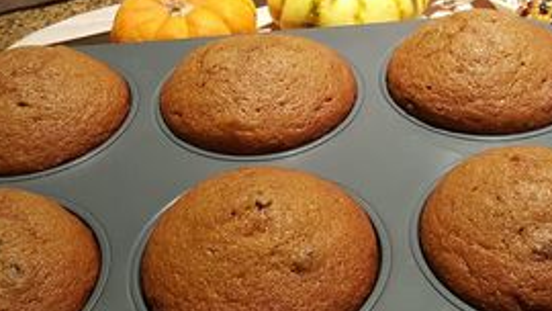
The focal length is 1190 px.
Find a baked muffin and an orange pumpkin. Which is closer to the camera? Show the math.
Baked muffin: pixel (542, 240), depth ≈ 45.4 cm
Orange pumpkin: pixel (185, 9), depth ≈ 63.6 cm
Compare the depths: 45.4 < 63.6
Closer to the camera: baked muffin
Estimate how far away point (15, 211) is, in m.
0.479
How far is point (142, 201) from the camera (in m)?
0.502
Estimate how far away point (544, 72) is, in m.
0.531
